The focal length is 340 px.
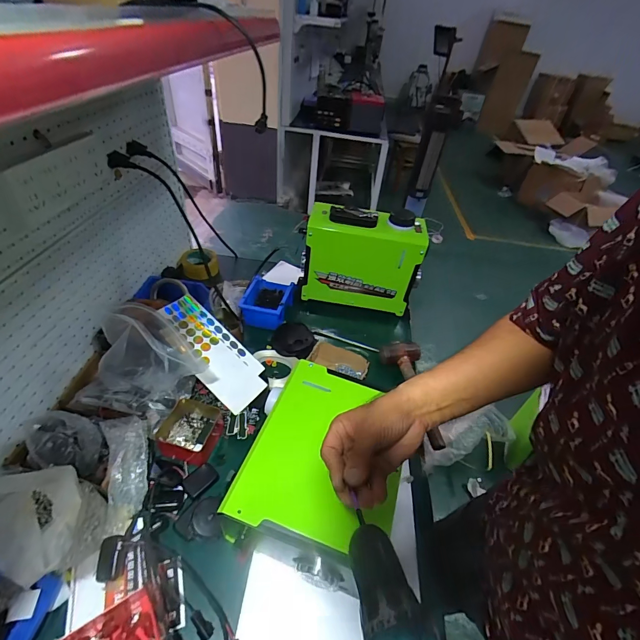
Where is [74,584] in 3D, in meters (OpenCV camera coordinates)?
(-0.364, 0.393, 0.505)

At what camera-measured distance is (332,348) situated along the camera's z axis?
840mm

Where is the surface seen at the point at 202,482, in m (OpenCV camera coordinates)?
(-0.216, 0.299, 0.624)

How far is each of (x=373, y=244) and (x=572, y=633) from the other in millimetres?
739

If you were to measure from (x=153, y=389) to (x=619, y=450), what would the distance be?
2.345 ft

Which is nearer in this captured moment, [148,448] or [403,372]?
[148,448]

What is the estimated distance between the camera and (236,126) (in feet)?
7.683

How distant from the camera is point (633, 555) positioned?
200 millimetres

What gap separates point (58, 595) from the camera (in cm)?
49.2

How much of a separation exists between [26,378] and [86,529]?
0.907 ft

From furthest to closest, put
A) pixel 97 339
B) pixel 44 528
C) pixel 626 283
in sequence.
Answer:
pixel 97 339 > pixel 44 528 > pixel 626 283

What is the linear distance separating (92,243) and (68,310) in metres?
0.141

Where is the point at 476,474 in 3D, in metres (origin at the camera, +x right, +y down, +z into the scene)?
(0.647, 0.638, 1.403)

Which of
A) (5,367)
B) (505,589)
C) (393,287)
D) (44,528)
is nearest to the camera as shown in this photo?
(505,589)

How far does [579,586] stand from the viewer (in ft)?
0.808

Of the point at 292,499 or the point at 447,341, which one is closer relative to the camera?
the point at 292,499

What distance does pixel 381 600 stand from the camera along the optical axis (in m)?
0.244

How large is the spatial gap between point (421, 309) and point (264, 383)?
5.568 feet

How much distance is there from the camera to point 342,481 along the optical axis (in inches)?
13.46

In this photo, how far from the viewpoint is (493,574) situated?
0.400 metres

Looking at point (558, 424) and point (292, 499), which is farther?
point (292, 499)

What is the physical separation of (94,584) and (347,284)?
30.66 inches

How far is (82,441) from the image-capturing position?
57.2 cm
